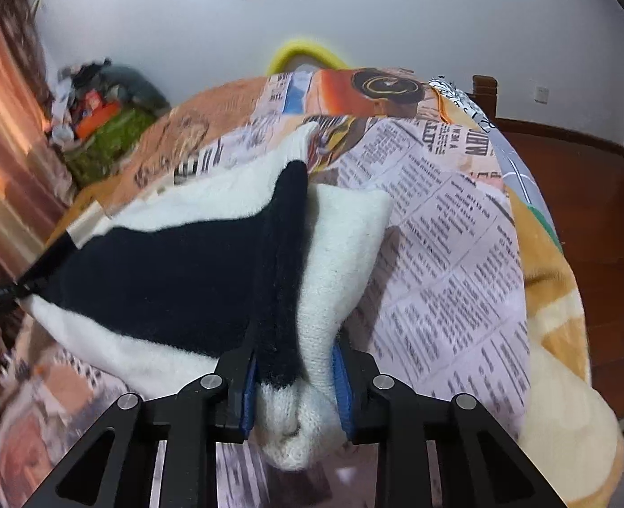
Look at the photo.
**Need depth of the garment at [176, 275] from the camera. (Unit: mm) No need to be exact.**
157 millimetres.

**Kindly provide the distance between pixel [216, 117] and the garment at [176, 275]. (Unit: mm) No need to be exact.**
518 millimetres.

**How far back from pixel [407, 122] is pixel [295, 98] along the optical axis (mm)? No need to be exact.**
307 millimetres.

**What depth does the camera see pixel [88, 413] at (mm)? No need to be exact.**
139 millimetres.

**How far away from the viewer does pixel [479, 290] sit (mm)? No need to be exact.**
136 millimetres.

